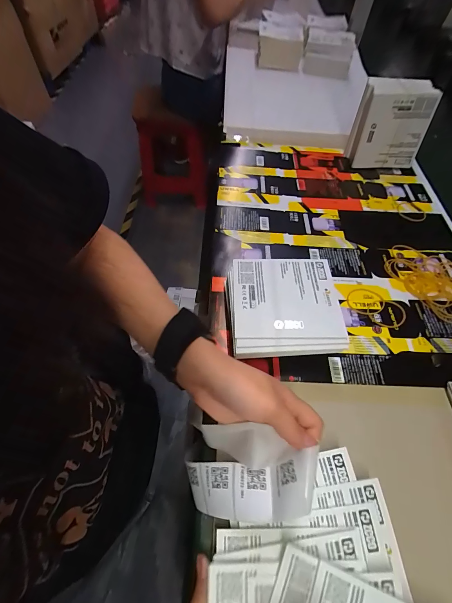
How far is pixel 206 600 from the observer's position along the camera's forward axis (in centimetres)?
21.3

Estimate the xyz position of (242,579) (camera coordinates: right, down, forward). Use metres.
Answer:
(0.012, 0.209, 0.220)

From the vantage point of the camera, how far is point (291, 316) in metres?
0.325

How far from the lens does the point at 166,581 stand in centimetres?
33.3

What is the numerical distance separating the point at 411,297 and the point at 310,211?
21.4 centimetres

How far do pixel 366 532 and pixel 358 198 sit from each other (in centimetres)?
48.4

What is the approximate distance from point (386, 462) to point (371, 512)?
13.5cm

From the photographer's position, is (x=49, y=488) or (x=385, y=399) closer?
(x=49, y=488)

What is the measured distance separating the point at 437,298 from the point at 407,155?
0.316m

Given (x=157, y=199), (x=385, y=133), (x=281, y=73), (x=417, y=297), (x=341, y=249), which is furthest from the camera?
(x=157, y=199)

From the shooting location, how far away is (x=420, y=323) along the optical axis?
1.253 feet

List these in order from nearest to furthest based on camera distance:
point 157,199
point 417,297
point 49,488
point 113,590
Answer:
point 49,488 → point 113,590 → point 417,297 → point 157,199

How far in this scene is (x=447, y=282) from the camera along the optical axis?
0.416 metres

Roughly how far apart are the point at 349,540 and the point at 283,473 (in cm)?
8.2

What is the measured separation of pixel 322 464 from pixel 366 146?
0.550 meters

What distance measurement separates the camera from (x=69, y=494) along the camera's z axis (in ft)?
0.751

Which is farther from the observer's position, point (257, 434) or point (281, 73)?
point (281, 73)

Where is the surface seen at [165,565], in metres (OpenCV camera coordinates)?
(-0.071, 0.309, 0.341)

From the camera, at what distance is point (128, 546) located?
1.148 feet

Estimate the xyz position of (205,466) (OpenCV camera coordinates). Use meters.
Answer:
(-0.018, 0.145, 0.255)

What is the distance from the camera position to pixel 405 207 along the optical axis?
20.28 inches

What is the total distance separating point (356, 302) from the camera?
399 millimetres

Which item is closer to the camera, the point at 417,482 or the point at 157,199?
the point at 417,482
